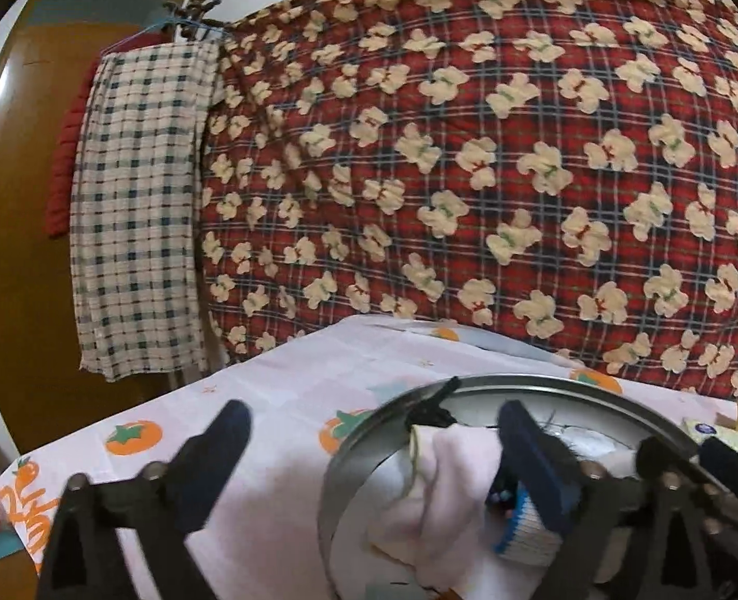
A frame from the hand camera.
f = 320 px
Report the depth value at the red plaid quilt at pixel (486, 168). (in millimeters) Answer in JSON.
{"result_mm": 396}
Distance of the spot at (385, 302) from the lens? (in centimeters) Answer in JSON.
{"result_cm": 59.1}
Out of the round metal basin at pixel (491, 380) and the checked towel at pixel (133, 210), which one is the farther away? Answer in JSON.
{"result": "checked towel"}
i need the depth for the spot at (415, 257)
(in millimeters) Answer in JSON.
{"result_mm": 501}
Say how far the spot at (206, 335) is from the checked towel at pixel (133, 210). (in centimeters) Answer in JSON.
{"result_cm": 41.4}
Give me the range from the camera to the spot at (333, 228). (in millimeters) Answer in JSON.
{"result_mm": 607}
